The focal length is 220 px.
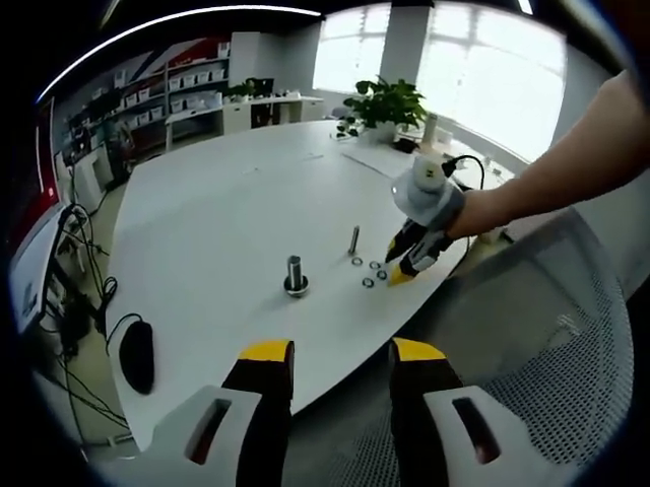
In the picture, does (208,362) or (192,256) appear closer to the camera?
(208,362)

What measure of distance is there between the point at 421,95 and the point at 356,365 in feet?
3.637

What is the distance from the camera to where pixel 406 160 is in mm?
840

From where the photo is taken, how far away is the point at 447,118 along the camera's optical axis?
210.0cm

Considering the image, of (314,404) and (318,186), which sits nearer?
(314,404)

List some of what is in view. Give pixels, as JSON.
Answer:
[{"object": "mesh chair", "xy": [569, 345]}]

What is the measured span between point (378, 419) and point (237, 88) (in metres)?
3.826

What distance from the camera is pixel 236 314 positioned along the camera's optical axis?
0.273m

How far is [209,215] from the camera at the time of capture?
422 millimetres

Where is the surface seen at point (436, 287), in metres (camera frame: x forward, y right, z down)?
(0.353, 0.174, 0.073)

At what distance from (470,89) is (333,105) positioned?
246.4cm

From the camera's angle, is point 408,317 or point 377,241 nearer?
point 408,317

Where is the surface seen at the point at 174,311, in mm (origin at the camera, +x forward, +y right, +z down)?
(250, -255, 101)

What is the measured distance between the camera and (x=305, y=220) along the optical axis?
0.446 meters

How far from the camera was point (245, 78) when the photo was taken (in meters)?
3.531

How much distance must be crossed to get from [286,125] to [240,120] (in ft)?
6.355

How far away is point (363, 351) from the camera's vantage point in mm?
260

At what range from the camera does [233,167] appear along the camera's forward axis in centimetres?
61.4
